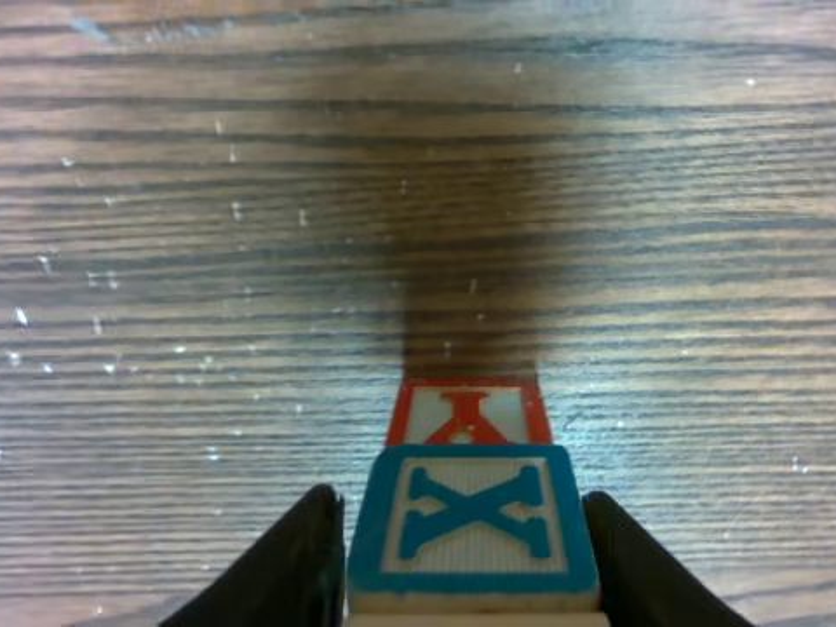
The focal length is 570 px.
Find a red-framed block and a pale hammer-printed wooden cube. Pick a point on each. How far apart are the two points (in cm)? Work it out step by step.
Red-framed block: at (450, 410), depth ≈ 11.0 cm
Pale hammer-printed wooden cube: at (472, 542), depth ≈ 7.0 cm
Gap in the image plane ≈ 1.0 cm
Depth gap = 11.0 - 7.0 = 4.0 cm
Distance = √(gap in the image plane² + depth gap²) = √(1.0² + 4.0²) = 4.1 cm
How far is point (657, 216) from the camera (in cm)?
10.9
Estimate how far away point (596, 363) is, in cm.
12.1
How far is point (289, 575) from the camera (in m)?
0.067
